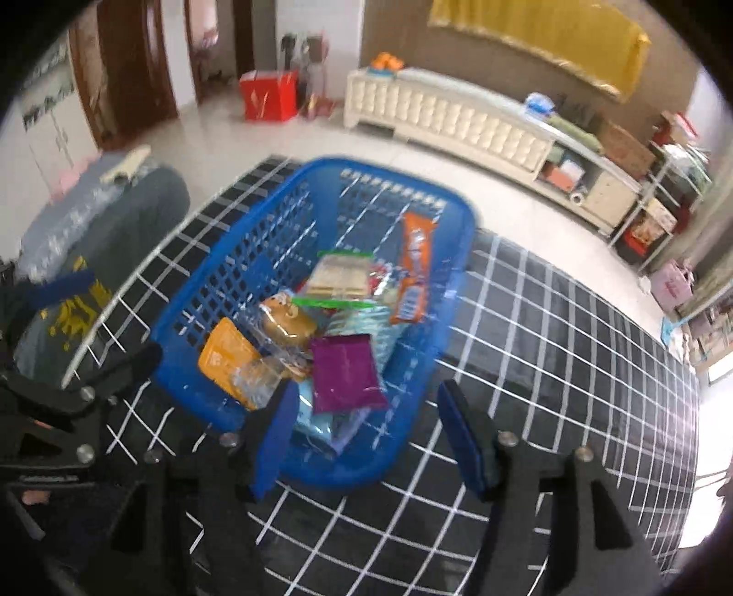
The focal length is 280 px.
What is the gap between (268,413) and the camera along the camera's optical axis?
8.9 cm

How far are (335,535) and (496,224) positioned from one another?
120.9 centimetres

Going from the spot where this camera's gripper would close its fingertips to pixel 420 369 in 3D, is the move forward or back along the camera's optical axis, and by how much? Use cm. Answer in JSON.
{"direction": "forward", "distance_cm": 2.3}

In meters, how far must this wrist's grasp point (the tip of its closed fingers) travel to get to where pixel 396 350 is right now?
0.171

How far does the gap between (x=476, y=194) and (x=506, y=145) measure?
1.159ft

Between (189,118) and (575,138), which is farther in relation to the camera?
(189,118)

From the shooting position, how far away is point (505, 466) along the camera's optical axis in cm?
6.4

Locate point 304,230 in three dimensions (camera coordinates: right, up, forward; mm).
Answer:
(-68, 87, 289)

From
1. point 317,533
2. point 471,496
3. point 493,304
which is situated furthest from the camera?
point 493,304

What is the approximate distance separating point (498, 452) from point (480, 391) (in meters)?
0.225

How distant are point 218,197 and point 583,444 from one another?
65.6cm

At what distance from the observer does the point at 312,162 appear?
0.812 feet

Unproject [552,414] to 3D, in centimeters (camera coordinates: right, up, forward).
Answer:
(21.7, -12.0, 26.2)

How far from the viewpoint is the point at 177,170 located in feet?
3.978

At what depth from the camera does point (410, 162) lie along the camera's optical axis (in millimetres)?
1259

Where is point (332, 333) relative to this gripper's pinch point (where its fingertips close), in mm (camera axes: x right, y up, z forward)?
(-32, 17, 117)

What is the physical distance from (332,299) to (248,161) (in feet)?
4.588

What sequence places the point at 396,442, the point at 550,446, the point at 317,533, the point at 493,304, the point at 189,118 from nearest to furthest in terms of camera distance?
the point at 396,442 → the point at 317,533 → the point at 550,446 → the point at 493,304 → the point at 189,118

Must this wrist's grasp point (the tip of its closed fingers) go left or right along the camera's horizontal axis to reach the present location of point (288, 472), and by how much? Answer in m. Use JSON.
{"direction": "left", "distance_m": 0.040}

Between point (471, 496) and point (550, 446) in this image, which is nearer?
point (471, 496)

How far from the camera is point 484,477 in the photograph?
0.063 meters

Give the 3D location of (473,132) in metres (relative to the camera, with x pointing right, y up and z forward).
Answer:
(0.539, 0.913, 1.147)

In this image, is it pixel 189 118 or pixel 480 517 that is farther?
pixel 189 118

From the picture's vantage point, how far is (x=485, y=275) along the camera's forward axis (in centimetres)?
35.5

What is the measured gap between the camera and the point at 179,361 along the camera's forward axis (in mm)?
165

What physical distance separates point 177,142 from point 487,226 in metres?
2.123

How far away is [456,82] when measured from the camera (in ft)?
3.512
